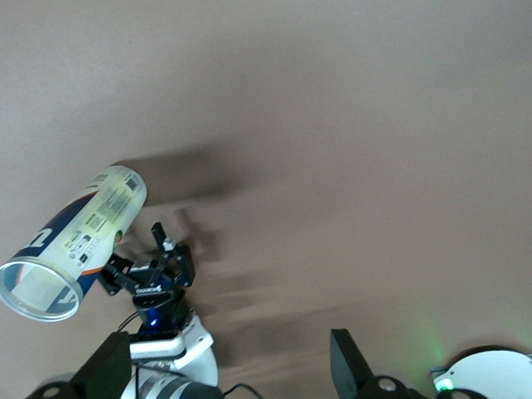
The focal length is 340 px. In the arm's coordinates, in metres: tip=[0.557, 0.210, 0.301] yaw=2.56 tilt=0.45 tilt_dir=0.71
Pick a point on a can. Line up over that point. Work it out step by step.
Can: at (46, 280)
Spot straight below the gripper: (274, 132)
Offset right in the image ≈ -0.229 m
Offset up in the image ≈ -0.110 m
Image right, in the arm's axes = (cos(yaw), sin(yaw)) = (cos(2.56), sin(2.56)) = (-0.836, 0.549)
Image up, in the arm's axes = (-sin(yaw), cos(yaw)) = (-0.549, -0.836)
Move = offset right × image right + offset up × image up = -0.229 × (-0.836, 0.549) + (-0.110) × (-0.549, -0.836) = (0.252, -0.034) m
Target = tip + move = (0.557, 0.210) + (0.252, -0.034) = (0.809, 0.176) m
Distance to move = √(0.252² + (-0.034)²) = 0.254 m
Lined up to begin with (within 0.02 m)? 0.254 ≥ 0.02, so no
